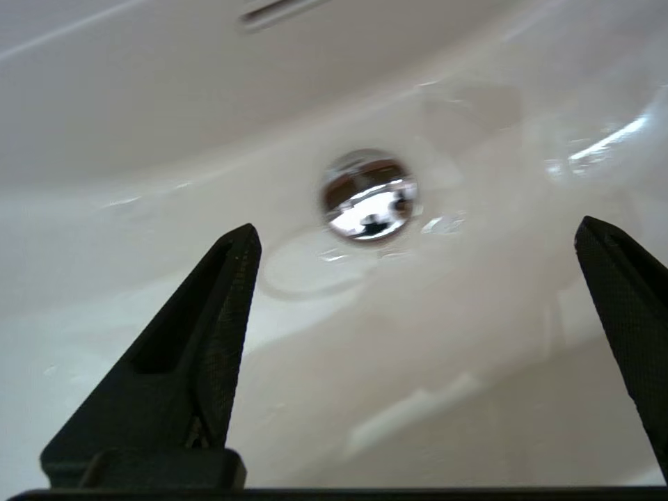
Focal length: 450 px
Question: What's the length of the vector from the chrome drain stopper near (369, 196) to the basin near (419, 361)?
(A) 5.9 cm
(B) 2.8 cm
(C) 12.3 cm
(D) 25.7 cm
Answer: (C) 12.3 cm

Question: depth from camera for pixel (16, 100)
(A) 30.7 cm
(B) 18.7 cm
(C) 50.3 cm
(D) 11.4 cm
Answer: (A) 30.7 cm

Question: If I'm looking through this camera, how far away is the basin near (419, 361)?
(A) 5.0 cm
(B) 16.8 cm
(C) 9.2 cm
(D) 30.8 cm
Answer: (D) 30.8 cm

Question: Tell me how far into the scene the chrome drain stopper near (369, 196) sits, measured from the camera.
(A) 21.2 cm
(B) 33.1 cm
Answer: (B) 33.1 cm

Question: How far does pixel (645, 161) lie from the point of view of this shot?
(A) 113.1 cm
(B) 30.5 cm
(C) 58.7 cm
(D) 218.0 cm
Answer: (B) 30.5 cm

